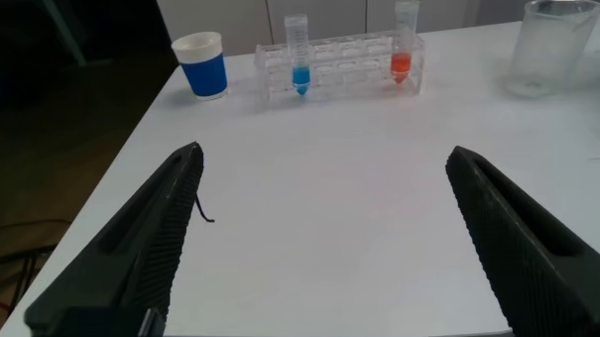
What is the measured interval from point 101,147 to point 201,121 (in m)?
1.796

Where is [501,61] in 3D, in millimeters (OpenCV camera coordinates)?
(327, -173, 521)

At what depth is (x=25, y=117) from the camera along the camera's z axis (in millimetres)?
2322

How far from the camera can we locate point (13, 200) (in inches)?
64.35

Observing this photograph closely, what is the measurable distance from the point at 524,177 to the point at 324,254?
221 millimetres

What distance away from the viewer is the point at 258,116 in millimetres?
471

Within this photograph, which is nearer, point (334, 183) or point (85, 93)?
point (334, 183)

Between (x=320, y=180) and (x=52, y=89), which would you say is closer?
(x=320, y=180)

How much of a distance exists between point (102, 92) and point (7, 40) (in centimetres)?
73.8

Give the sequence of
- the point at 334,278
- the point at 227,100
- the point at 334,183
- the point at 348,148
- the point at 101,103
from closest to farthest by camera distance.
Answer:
the point at 334,278 < the point at 334,183 < the point at 348,148 < the point at 227,100 < the point at 101,103

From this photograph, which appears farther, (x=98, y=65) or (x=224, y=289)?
(x=98, y=65)

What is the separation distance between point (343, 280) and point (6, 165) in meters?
2.436

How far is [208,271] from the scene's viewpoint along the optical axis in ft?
0.940

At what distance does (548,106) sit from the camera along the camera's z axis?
0.415 metres

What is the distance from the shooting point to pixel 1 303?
111.1 cm

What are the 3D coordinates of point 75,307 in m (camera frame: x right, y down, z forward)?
(-0.043, 0.027, 0.061)

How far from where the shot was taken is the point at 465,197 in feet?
0.349

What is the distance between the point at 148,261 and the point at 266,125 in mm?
388

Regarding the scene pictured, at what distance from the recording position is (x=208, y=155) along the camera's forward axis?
0.414m

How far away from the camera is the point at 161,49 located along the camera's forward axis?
3.117m

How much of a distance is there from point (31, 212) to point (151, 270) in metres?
1.972

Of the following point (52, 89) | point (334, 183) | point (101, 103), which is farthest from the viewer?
point (52, 89)

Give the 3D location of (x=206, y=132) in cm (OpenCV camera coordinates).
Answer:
(-13.4, -5.2, 45.6)
